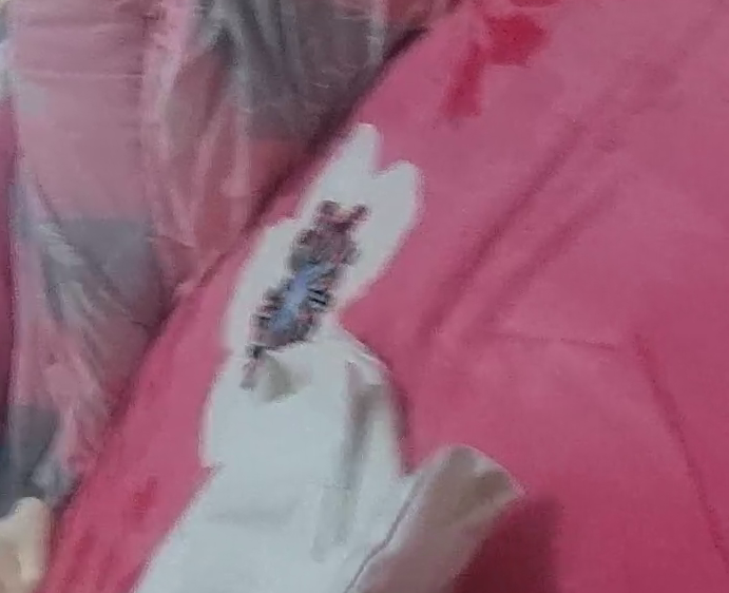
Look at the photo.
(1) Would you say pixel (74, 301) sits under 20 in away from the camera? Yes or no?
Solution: No.
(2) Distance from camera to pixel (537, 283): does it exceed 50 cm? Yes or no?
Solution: No.
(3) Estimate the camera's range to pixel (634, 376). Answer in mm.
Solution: 199 mm.
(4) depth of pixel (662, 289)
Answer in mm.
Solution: 209 mm.
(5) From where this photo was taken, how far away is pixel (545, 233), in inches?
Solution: 10.9 in.
